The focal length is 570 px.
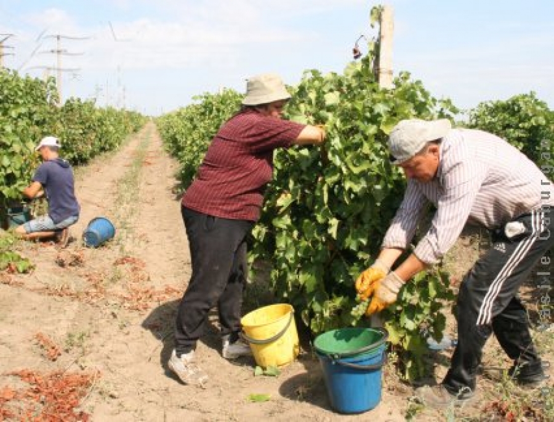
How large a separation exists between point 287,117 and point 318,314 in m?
1.64

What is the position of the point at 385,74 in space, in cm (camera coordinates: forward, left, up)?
(453, -86, 108)

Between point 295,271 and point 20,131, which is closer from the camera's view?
point 295,271

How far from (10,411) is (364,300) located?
2446 millimetres

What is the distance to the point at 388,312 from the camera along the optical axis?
162 inches

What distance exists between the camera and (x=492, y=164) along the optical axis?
344 cm

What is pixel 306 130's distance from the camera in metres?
4.02

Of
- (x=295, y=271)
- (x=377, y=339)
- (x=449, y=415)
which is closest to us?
(x=449, y=415)

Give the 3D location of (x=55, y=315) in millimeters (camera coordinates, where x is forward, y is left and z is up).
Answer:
(5484, 2132, -1008)

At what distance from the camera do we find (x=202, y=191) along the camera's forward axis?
4312 mm

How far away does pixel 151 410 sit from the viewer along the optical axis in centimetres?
403

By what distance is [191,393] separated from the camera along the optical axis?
4.26 m

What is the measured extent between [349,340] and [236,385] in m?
1.02

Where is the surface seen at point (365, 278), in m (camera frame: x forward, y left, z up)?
(3.51, -0.55, -0.42)

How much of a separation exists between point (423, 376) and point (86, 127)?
57.6 ft

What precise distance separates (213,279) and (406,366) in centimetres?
156

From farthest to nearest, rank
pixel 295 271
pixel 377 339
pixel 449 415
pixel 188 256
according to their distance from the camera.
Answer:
pixel 188 256 > pixel 295 271 > pixel 377 339 > pixel 449 415

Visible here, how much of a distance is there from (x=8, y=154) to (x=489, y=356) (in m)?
7.02

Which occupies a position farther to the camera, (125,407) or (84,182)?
(84,182)

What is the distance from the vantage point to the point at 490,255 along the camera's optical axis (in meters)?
3.55

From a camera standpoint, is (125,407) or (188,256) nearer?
(125,407)

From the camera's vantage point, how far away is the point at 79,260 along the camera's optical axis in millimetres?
7262

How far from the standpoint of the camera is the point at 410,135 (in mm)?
3289
